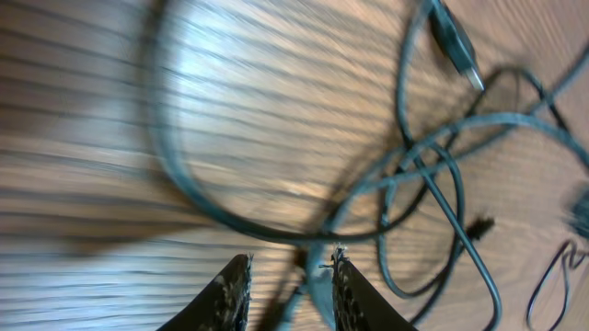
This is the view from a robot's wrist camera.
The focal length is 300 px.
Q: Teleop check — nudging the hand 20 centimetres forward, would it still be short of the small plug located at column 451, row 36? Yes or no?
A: No
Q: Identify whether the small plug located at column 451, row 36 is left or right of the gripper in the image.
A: Right
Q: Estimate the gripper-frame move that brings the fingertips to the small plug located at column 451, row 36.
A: 7.8 centimetres right, 6.5 centimetres up and 8.9 centimetres forward
